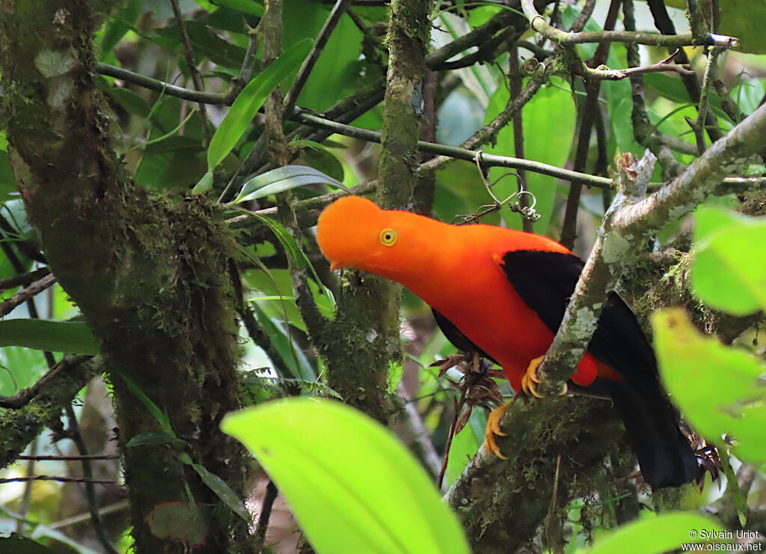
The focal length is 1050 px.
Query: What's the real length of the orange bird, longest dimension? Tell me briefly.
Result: It comes to about 28.0 centimeters.
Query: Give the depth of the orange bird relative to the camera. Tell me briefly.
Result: The camera is 66.7 centimeters from the orange bird.
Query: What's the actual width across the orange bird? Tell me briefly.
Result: Probably around 13.2 centimeters.
